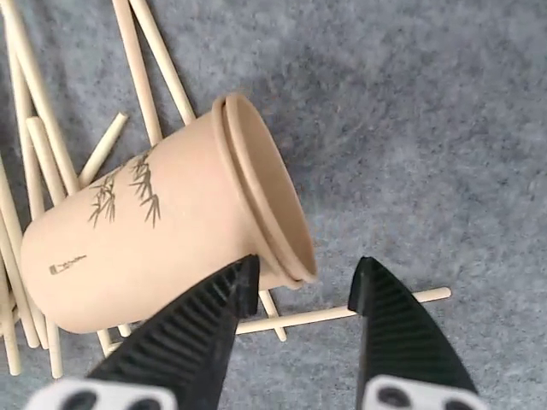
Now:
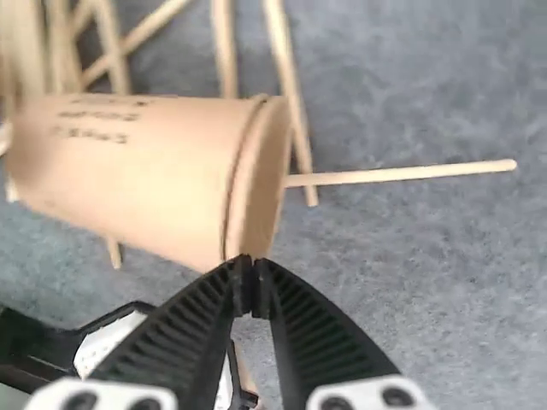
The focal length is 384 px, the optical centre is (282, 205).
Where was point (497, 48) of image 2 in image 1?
[410, 206]
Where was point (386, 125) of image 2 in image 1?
[329, 273]
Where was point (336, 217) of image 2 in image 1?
[302, 347]
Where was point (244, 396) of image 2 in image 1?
out of view
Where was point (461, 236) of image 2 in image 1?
hidden
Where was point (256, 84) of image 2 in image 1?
hidden
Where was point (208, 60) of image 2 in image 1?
hidden
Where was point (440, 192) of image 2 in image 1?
hidden
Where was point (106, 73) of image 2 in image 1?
hidden
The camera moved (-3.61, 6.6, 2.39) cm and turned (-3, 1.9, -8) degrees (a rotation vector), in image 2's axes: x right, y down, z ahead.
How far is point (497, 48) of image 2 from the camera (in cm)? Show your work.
Same point in image 1: (410, 206)
Lens distortion: small
Corrected for the turn = (410, 206) rotated by (3, -1.9, 8) degrees = (396, 203)
Disparity in y = 203 - 48 = 155 px
Pixels from centre = 203 - 205 = -2 px
Depth = (focal length · move down - pixels from centre · move ahead) / disparity = (384 · 6.6 - (-2) · 2.39) / 155 = (2534.4 - (-4.78)) / 155 = 2539.18 / 155 = 16.4 cm
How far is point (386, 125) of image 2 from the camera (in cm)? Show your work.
Same point in image 1: (329, 273)
Lens distortion: small
Corrected for the turn = (329, 273) rotated by (3, -1.9, 8) degrees = (307, 257)
Disparity in y = 257 - 125 = 132 px
Pixels from centre = 257 - 205 = 52 px
Depth = (focal length · move down - pixels from centre · move ahead) / disparity = (384 · 6.6 - 52 · 2.39) / 132 = (2534.4 - 124.28) / 132 = 2410.12 / 132 = 18.3 cm
